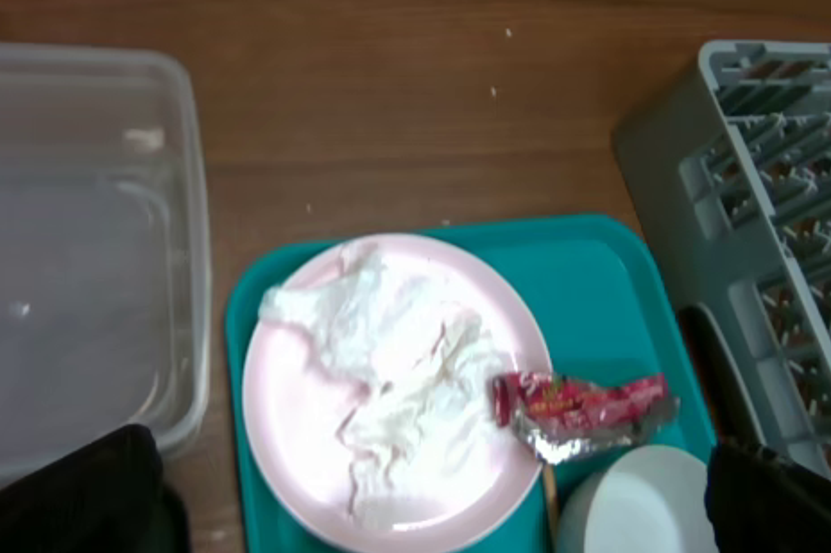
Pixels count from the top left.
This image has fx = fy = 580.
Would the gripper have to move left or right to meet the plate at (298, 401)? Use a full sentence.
With respect to the fingers, the plate at (298, 401) is located on the left.

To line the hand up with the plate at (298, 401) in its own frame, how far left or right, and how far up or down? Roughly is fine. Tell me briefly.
Shift 8 cm to the left and 15 cm down.

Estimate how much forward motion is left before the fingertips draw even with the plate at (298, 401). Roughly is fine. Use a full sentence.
The forward offset of the plate at (298, 401) from the gripper's fingertips along the approach axis is 19 cm.

